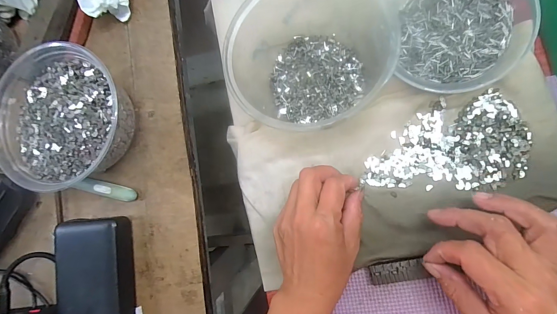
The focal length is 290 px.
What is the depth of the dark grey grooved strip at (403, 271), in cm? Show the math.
Edges: (369, 276), (424, 268)
Actual size ≈ 5.3 cm
Apparent size = √((424 − 369)² + (276 − 268)²) = 56 px
Depth = focal length × actual size / apparent size = 290 × 5.3 / 56 = 27.4 cm
